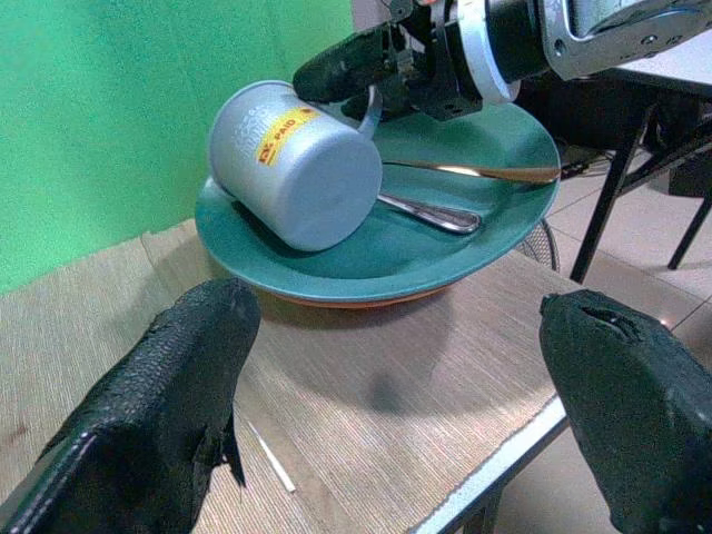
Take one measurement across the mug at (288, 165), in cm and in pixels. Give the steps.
Physical size: about 10.2 cm
Endpoints: (209, 161), (382, 171)
Size in the image = sqrt((382 - 209)^2 + (171 - 161)^2) = 173 px
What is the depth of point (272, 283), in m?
0.224
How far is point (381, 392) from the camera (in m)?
0.249
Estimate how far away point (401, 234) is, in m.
0.282
